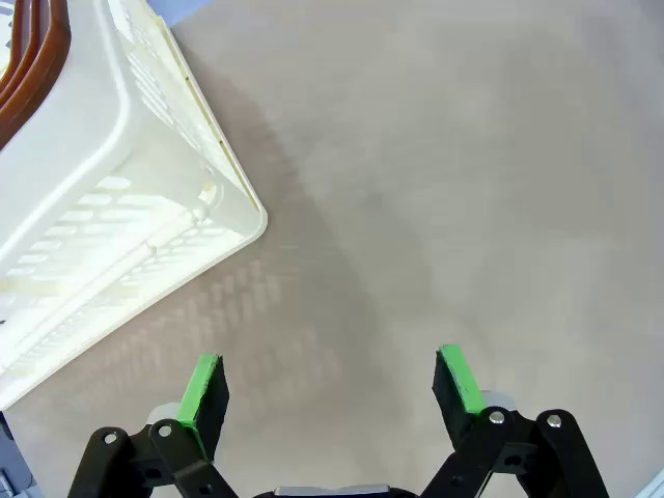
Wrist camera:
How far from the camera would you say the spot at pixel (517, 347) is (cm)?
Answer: Roughly 23.1 centimeters.
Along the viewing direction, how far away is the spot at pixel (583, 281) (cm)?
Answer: Roughly 22.9 centimeters.
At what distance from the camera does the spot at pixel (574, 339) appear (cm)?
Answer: Roughly 22.6 centimeters.
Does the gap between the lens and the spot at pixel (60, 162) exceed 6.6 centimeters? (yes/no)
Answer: Yes.
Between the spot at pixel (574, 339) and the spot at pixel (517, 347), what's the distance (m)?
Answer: Roughly 0.047 meters.
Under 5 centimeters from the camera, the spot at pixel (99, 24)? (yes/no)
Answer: No.
